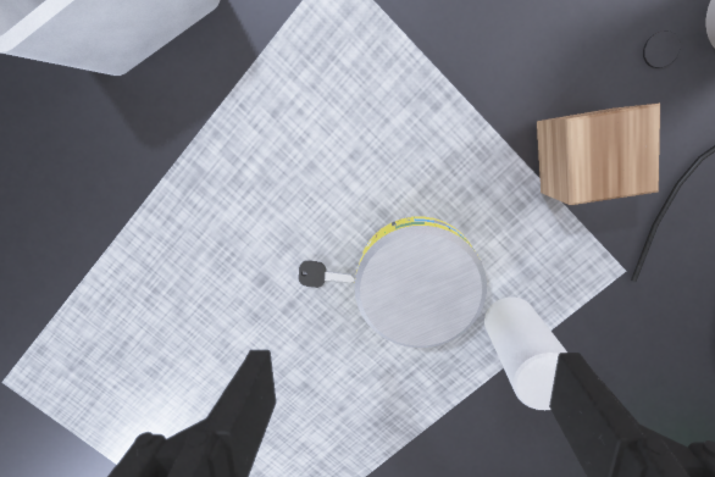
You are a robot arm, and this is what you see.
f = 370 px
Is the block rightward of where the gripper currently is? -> Yes.
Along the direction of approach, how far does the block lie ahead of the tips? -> 8.4 cm.
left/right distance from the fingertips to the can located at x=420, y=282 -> Right 1.1 cm.
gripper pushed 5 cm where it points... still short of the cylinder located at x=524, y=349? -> Yes.
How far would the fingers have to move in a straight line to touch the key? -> 13.9 cm.
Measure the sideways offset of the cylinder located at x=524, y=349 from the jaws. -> Right 6.8 cm.
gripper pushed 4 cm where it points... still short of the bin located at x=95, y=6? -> Yes.
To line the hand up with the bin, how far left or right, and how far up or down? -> Left 15.0 cm, up 14.7 cm.
